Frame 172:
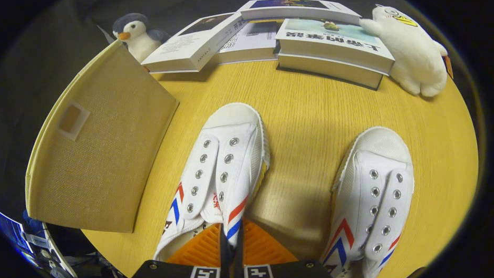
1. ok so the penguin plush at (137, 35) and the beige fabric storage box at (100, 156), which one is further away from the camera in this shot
penguin plush
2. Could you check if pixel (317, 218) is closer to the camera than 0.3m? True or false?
true
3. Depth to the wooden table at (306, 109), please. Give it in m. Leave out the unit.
0.218
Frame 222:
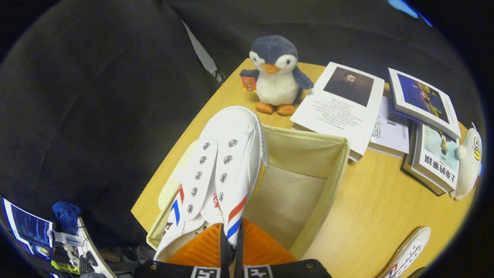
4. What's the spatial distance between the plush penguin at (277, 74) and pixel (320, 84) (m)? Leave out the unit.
0.130
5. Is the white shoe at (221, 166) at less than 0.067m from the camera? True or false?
false
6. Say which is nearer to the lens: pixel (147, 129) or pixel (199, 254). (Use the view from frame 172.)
pixel (199, 254)
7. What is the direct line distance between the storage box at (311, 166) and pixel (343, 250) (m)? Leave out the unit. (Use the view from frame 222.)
0.209
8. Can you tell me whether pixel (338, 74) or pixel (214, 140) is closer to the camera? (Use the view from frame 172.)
pixel (214, 140)
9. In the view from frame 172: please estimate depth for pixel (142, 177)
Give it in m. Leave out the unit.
0.212
